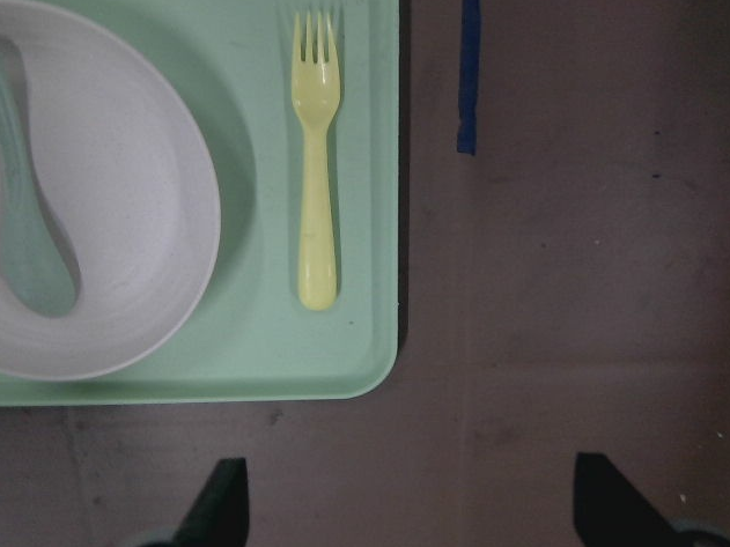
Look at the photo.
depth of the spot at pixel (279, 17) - 0.27 meters.
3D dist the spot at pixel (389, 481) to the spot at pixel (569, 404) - 0.13 meters.
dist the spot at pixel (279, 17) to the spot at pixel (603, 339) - 0.26 meters.
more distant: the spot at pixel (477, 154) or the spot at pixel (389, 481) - The spot at pixel (389, 481).
